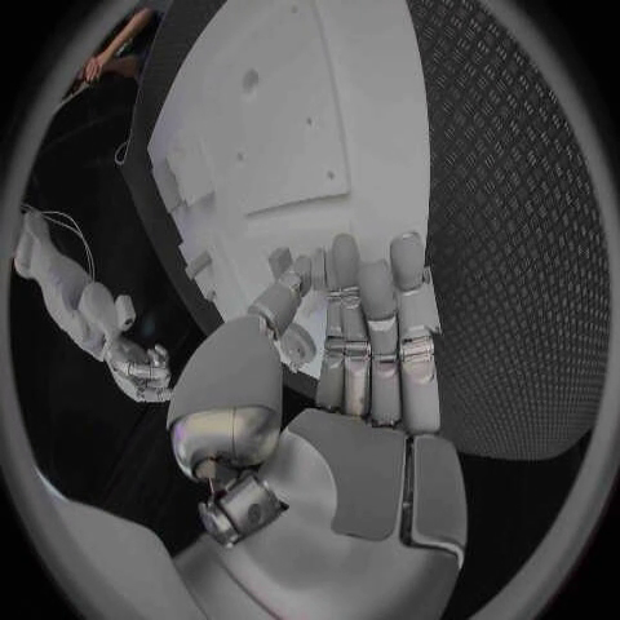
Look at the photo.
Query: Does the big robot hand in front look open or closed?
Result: Mostly open, with fingers extended
Query: For the surface at 234,198 and the surface at 421,233, whose distance to the camera is larger?
Result: The surface at 234,198.
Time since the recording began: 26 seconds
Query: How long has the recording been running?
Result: The recording has been running for 26 seconds.
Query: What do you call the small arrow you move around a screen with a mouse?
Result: The cursor, or pointer
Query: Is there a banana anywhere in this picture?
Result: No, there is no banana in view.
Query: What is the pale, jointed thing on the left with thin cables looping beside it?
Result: It is a robot arm with a hand at its end.
